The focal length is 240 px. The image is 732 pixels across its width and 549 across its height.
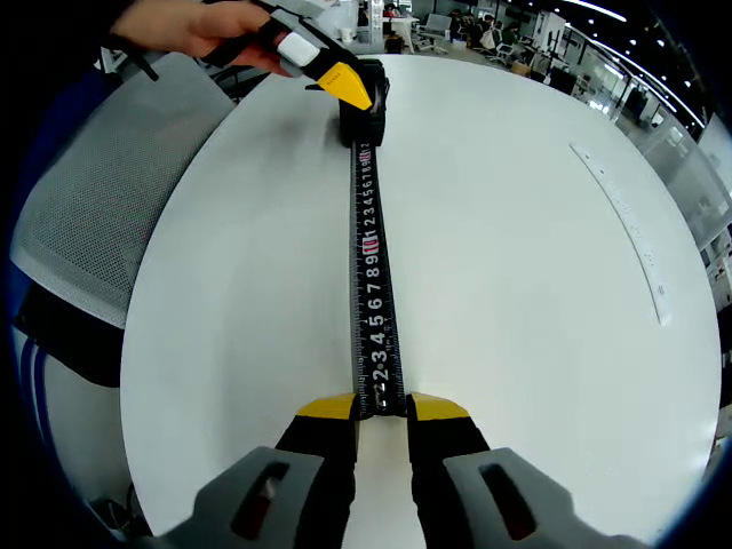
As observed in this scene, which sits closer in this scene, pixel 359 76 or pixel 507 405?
pixel 507 405

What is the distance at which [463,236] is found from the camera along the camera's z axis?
6.77 inches

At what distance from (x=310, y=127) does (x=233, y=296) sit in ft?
0.709

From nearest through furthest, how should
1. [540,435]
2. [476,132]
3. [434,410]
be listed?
1. [434,410]
2. [540,435]
3. [476,132]

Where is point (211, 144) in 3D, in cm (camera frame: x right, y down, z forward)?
(-24.1, -19.8, 25.4)

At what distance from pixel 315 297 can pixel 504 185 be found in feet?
0.646

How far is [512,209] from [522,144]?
138mm

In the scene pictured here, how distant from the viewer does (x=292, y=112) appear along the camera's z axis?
10.61 inches

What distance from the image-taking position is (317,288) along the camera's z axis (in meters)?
0.156

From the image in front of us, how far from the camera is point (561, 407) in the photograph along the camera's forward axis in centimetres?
11.6

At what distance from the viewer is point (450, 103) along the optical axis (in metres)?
0.274

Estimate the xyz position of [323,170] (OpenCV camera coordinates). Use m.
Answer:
(-0.049, -0.101, 0.205)

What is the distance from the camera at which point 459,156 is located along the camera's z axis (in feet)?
0.703

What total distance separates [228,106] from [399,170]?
0.399 metres

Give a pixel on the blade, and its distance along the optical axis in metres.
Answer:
(368,286), 0.138 metres

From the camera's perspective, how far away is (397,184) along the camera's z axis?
19.5 cm

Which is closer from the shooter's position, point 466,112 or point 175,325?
point 175,325

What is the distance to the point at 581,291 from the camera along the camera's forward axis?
15.1cm
